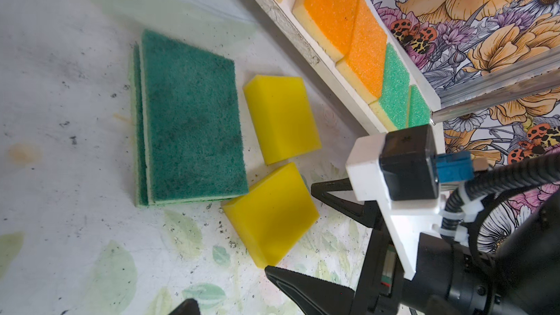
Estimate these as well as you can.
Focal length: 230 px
Q1. To put the dark green sponge at 193,136 on the opposite side of the orange sponge at 360,66 in the camera's view, should it be moved right or left?
A1. right

Q2. If a portrait-mode effect kept the foreground crisp and blurred the background, which of the orange sponge at 360,66 or the dark green sponge at 193,136 would end up blurrier?
A2. the orange sponge

Q3. Cutting a taut straight cable from the camera to each object, which object, the dark green sponge at 193,136 or the orange sponge at 360,66, gets the longer cable?
A3. the orange sponge

Q4. Where should a text box go to avoid covering the dark green sponge at 193,136, right or left?
A4. right

Q5. Scanning the photo from right to left, which object comes up first: the yellow foam sponge at 271,215 or the orange sponge at 360,66?
A5. the orange sponge

